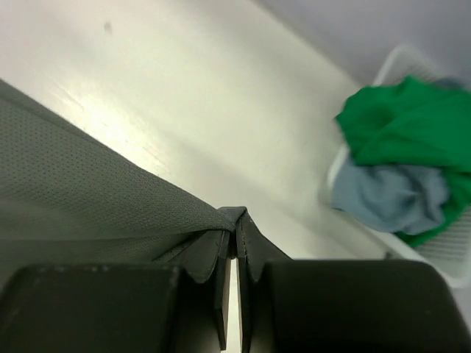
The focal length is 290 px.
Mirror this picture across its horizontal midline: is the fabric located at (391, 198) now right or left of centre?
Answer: Right
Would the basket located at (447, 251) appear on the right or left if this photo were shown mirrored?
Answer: Left
